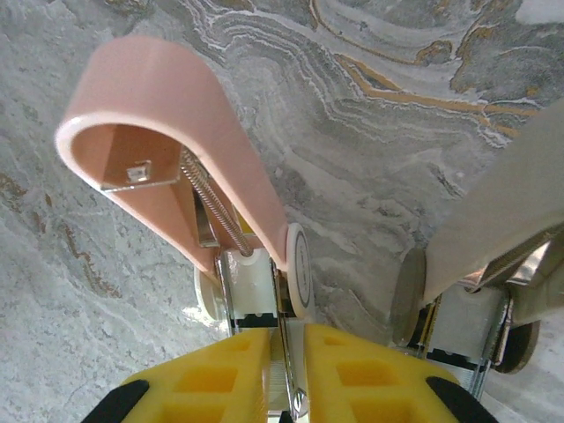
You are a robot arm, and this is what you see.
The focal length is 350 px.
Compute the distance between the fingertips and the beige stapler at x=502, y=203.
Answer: 2.6 inches
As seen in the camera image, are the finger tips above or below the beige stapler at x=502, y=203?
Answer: Below
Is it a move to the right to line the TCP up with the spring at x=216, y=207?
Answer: No
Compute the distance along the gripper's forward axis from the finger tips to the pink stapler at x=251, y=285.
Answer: 0.2 inches
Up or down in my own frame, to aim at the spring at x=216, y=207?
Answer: Up
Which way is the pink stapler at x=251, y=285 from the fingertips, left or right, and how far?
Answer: Left: 0.4 inches
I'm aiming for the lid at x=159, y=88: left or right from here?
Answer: Left
